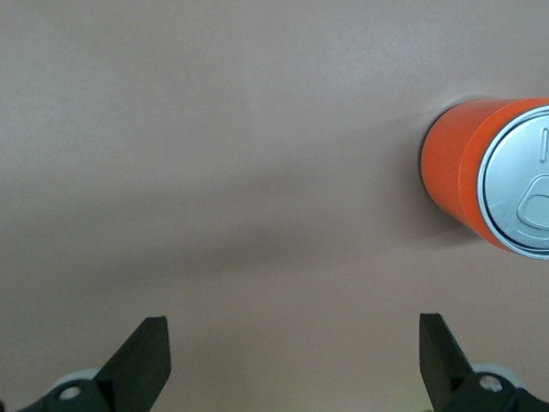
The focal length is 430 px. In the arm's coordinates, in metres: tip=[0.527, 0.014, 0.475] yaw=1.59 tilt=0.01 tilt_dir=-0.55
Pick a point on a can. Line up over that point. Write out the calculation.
Can: pixel (524, 182)
Where the gripper would land: (314, 166)
Gap right in the picture: about 0.222 m
Gap up in the picture: about 0.007 m (measured in the arm's xy plane; from this camera angle, the point appears below the landing spot)
Picture right, in the arm's axes = (cos(yaw), sin(yaw)) = (cos(1.59), sin(1.59)) = (-0.019, 1.000)
Picture up, in the arm's axes = (-sin(yaw), cos(yaw)) = (-1.000, -0.019)
Move = gap right * picture right + gap up * picture up = 0.222 * (-0.019, 1.000) + 0.007 * (-1.000, -0.019) = (-0.011, 0.222) m
Target = tip + move = (0.527, 0.014) + (-0.011, 0.222) = (0.516, 0.236) m
Length of the move = sqrt((-0.011)^2 + 0.222^2) = 0.222 m
Already lined up (within 0.02 m)? 0.222 >= 0.02, so no
